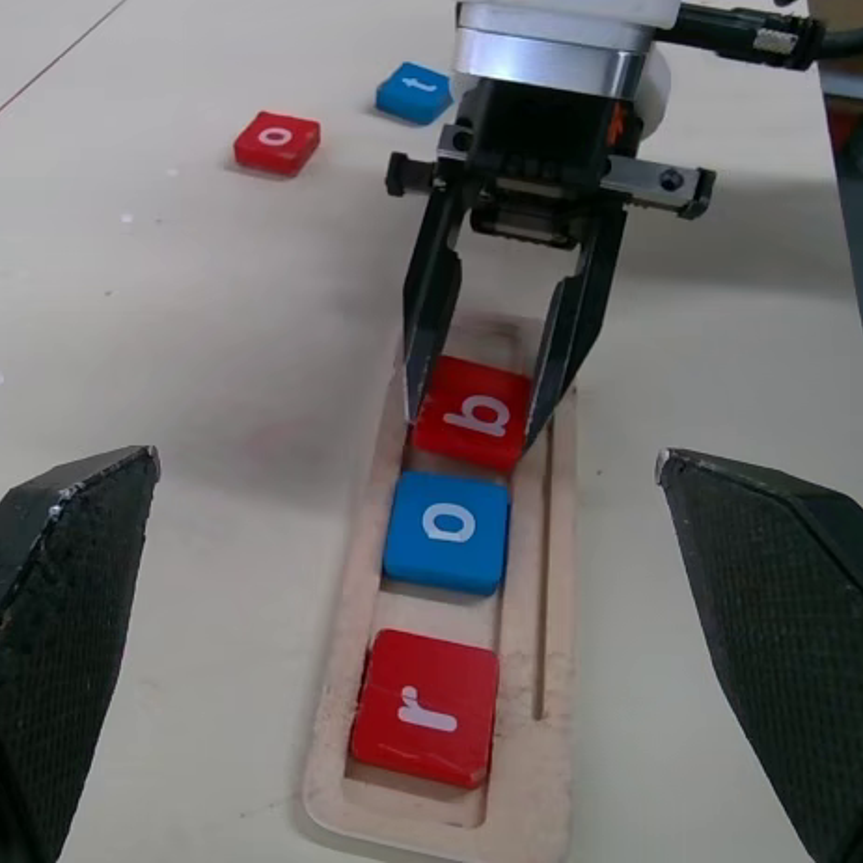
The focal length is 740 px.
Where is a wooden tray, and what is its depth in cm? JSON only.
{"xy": [511, 821], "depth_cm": 15.7}
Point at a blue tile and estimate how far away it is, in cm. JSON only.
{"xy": [448, 526], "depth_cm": 19.9}
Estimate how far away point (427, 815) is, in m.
0.159
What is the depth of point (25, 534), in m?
0.070
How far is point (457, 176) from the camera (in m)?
0.207
